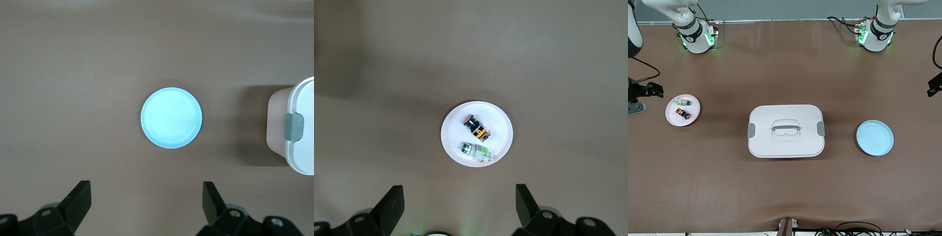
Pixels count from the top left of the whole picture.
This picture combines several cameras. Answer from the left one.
offset from gripper axis to the blue dish at (171, 118) - Right: 4.9 cm, then up: 2.9 cm
wrist-cam end effector alignment to the box at (294, 127) - Right: 32.9 cm, then up: 2.0 cm
the blue dish at (171, 118) depth along approach from the fingertips - 43.1 cm
